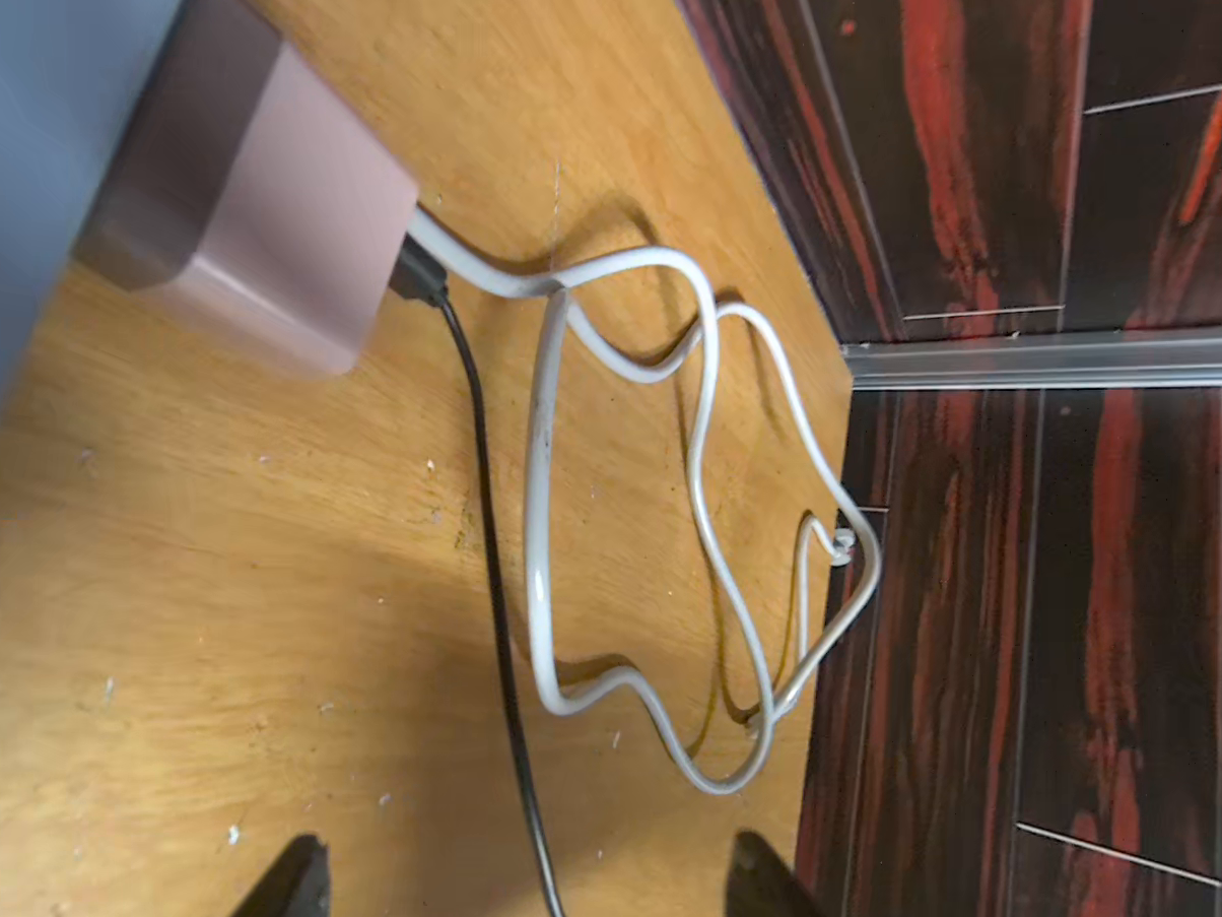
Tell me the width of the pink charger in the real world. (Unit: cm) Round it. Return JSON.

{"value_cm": 5}

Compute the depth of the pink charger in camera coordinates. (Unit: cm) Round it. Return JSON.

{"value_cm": 10}

